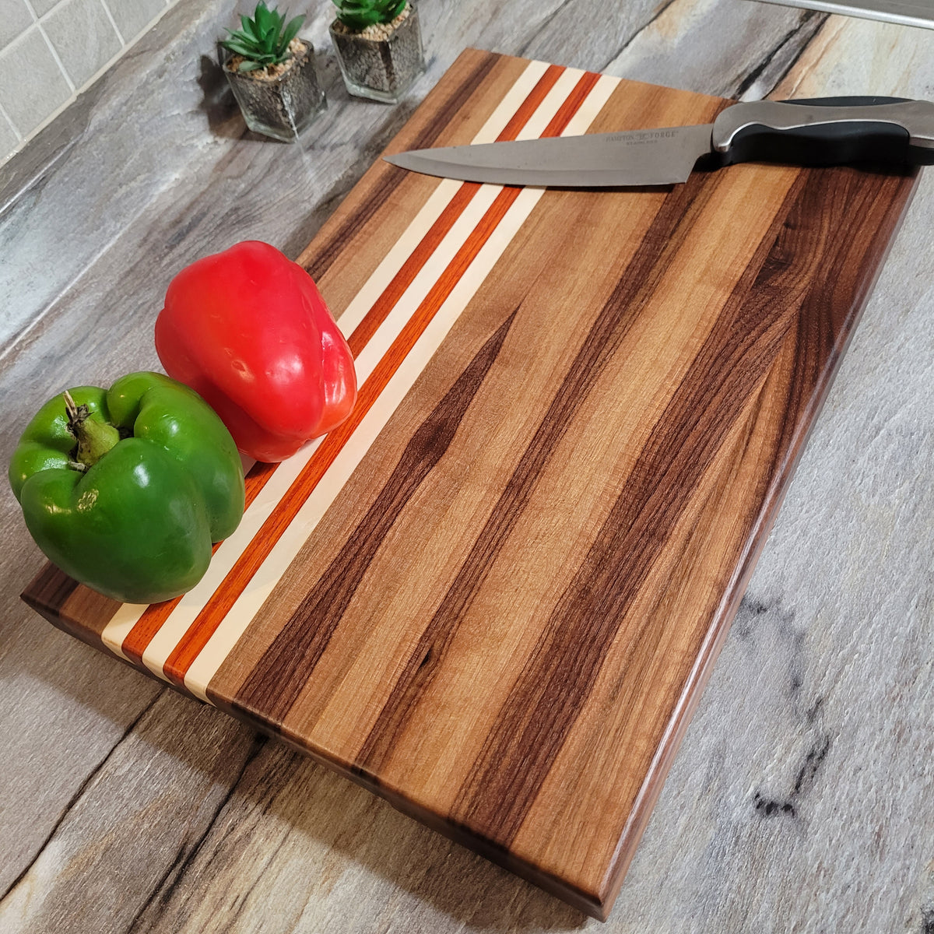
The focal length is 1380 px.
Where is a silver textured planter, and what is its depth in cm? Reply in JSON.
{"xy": [279, 93], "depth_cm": 77.8}
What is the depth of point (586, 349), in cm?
63.7
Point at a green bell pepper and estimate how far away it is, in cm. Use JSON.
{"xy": [129, 485], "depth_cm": 53.5}
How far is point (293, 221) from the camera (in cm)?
77.5
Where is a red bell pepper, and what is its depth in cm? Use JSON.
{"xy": [257, 349], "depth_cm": 59.1}
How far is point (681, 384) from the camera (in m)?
0.62
